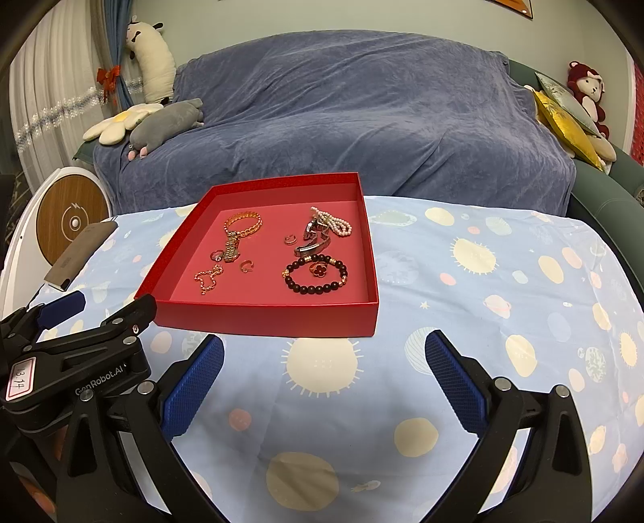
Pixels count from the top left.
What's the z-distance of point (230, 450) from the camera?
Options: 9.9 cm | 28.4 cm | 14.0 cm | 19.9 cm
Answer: 14.0 cm
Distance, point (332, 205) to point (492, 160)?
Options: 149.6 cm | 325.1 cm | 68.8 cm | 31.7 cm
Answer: 68.8 cm
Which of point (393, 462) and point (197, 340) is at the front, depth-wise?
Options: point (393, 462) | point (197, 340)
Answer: point (393, 462)
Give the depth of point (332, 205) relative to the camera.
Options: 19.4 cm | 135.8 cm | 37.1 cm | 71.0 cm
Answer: 37.1 cm
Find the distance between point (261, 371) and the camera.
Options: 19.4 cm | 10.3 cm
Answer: 19.4 cm
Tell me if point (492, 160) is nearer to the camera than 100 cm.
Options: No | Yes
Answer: Yes
